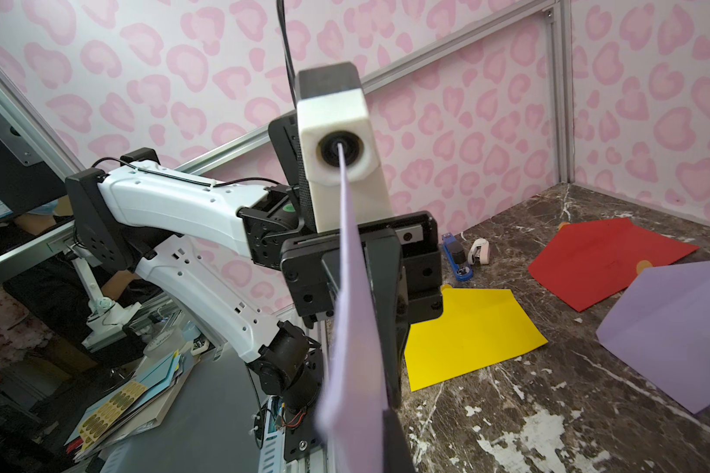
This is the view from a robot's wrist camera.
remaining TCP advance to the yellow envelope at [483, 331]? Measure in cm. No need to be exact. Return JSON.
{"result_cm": 34}
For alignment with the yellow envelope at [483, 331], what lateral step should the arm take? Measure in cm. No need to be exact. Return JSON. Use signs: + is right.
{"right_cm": 18}
